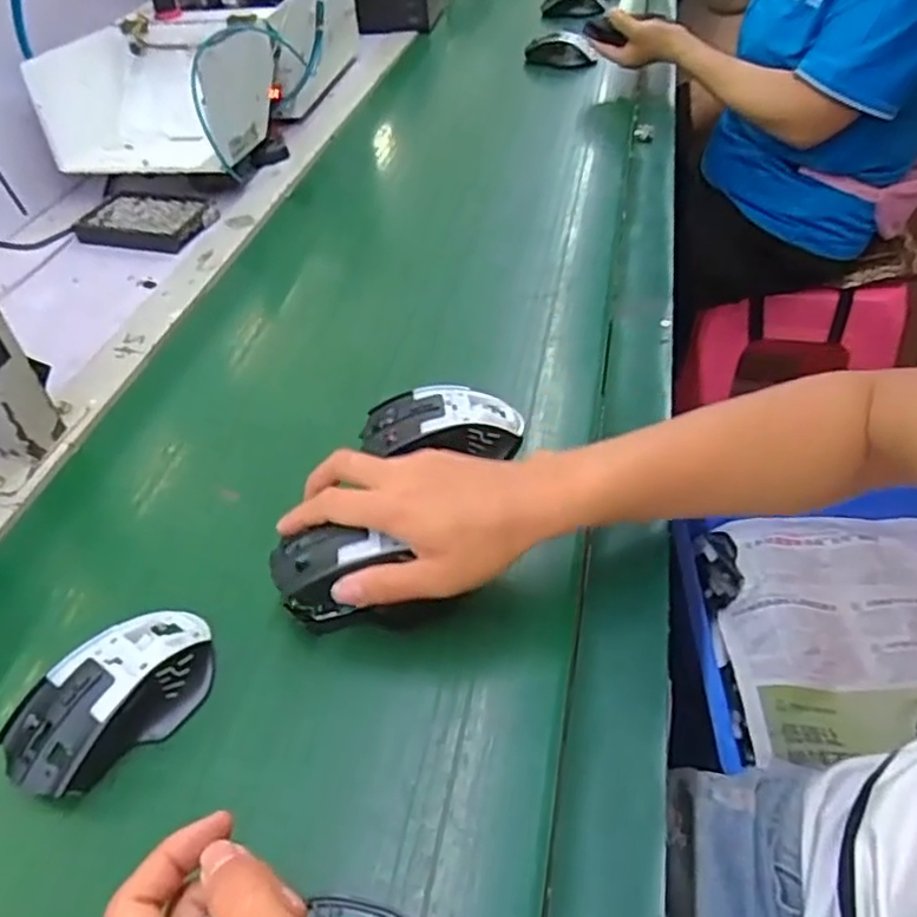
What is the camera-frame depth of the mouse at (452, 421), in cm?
54.3
